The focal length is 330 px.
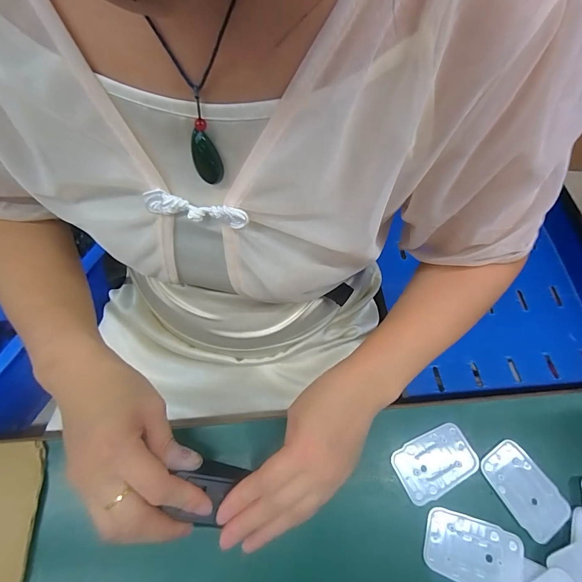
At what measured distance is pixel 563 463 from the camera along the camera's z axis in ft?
0.911

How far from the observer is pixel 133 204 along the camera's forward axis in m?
0.212

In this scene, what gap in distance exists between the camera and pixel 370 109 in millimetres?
166

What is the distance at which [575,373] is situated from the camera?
58.2 cm

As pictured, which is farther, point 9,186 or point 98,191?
point 9,186

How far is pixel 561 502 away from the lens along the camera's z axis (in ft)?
0.855

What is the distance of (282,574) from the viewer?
25.7 cm

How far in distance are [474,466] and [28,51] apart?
0.403m

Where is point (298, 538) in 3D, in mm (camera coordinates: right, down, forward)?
(6, 200, 263)

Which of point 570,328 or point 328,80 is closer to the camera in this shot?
point 328,80

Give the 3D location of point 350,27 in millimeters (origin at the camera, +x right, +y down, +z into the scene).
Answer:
(26, -114, 141)

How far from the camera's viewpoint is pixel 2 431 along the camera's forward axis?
488 millimetres

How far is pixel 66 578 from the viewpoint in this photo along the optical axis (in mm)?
245

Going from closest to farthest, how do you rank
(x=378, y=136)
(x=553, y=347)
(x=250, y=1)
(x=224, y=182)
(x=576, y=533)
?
1. (x=250, y=1)
2. (x=378, y=136)
3. (x=224, y=182)
4. (x=576, y=533)
5. (x=553, y=347)

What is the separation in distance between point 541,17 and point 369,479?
312mm

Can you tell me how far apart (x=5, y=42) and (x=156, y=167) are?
0.081 m

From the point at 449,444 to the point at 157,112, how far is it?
328mm

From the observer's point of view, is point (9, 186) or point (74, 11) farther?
point (9, 186)

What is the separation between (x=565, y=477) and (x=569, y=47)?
1.042 feet

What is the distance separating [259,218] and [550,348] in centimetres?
66.9

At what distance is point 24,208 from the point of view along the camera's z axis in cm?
28.4

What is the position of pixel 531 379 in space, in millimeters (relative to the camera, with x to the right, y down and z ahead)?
(437, 159, 576)

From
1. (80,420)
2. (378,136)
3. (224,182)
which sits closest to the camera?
(378,136)
